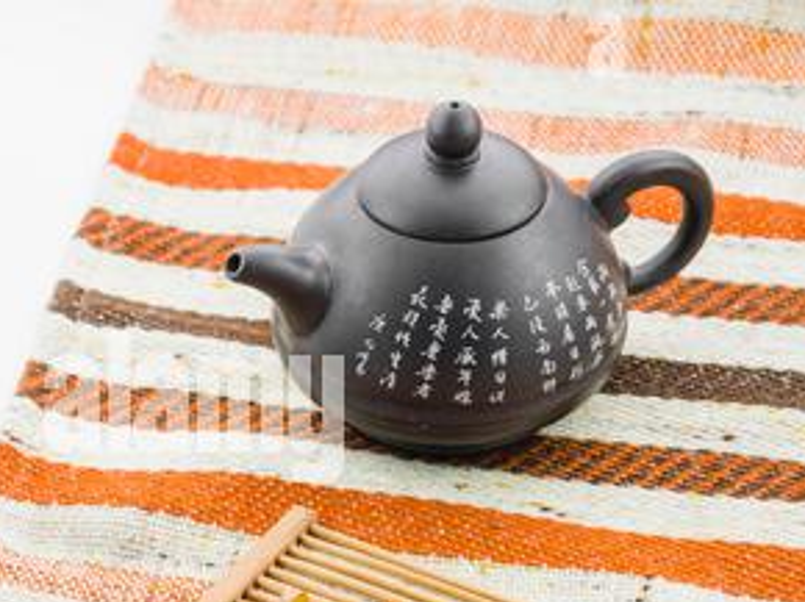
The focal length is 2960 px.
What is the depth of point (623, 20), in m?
1.052
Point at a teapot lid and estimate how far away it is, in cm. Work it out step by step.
Location: (451, 181)
Endpoints: (359, 181), (545, 181)
Size in the image = 545 - 359 = 186 px
Real size ≈ 5.2 cm
Depth = focal length * real size / size in the image = 2960 * 5.2 / 186 = 82.8 cm
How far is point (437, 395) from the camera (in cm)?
83.1
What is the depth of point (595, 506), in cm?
85.0
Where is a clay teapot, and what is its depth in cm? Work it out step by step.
Location: (464, 284)
Endpoints: (276, 334), (709, 217)
Size in the image = sqrt((709 - 276)^2 + (334 - 217)^2) = 449 px
Real size ≈ 12.6 cm
Depth = focal length * real size / size in the image = 2960 * 12.6 / 449 = 83.1 cm
